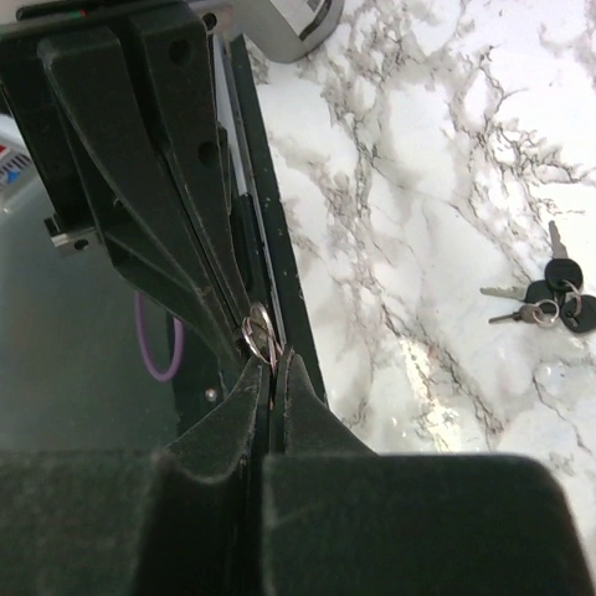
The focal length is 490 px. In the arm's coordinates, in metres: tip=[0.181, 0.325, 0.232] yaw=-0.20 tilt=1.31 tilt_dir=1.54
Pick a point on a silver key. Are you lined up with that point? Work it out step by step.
Silver key: at (559, 248)
Spot straight below the gripper: (462, 436)
Offset right in the picture: about 0.080 m
Offset up in the picture: about 0.114 m
Picture right, in the arm's axes = (cos(yaw), sin(yaw)) = (cos(-0.20), sin(-0.20)) = (0.980, -0.199)
Picture up, in the arm's axes = (-sin(yaw), cos(yaw)) = (0.199, 0.980)
Move = offset right * picture right + offset up * picture up = 0.080 * (0.980, -0.199) + 0.114 * (0.199, 0.980) = (0.101, 0.096) m
Target = tip + move = (0.181, 0.325) + (0.101, 0.096) = (0.282, 0.421) m
Length of the move = sqrt(0.101^2 + 0.096^2) = 0.139 m
Lined up (within 0.02 m)? 0.139 >= 0.02, so no
